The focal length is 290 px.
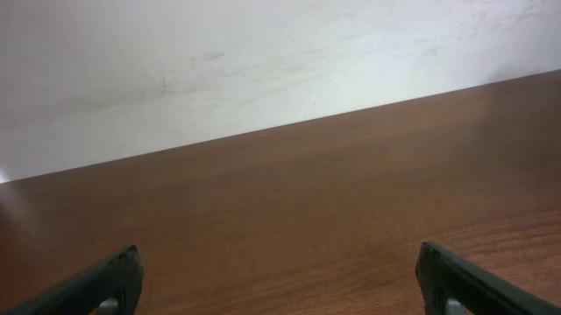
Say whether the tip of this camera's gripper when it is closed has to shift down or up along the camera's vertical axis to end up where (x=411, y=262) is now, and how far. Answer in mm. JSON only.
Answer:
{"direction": "down", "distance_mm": 72}

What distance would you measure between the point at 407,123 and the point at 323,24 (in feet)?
0.82

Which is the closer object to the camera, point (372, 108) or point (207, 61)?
point (207, 61)

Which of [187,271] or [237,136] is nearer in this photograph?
[187,271]

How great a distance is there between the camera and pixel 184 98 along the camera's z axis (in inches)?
22.94

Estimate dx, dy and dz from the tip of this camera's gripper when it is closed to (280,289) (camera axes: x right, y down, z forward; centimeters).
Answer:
(0.0, 9.8, 19.0)

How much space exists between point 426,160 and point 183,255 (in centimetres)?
37.1

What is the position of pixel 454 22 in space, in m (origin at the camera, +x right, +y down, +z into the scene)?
(0.355, -0.279, 0.577)

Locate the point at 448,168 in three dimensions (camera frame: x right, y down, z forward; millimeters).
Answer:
(241, 15, 407)

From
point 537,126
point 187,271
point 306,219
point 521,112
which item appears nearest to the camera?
point 187,271

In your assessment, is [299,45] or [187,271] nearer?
[187,271]

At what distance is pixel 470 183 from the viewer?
372 mm

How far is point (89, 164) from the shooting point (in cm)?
62.3

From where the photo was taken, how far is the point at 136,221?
16.56 inches

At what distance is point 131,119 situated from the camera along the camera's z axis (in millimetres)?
589

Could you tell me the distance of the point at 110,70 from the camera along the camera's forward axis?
540mm

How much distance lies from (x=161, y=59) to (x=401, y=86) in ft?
1.66

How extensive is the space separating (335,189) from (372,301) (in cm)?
17.5

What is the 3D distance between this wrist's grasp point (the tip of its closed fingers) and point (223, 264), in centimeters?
25.3

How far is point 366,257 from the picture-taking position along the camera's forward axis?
0.30m

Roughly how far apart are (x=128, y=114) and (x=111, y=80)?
0.236ft

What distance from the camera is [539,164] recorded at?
15.04 inches

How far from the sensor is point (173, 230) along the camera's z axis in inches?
15.36

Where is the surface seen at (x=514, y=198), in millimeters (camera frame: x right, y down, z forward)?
(281, 48, 338)

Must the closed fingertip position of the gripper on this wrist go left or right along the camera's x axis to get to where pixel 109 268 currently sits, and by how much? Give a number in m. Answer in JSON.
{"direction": "left", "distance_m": 0.046}

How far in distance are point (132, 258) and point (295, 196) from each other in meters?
0.33

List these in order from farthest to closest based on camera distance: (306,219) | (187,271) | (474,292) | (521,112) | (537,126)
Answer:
(521,112) > (537,126) > (306,219) > (187,271) > (474,292)
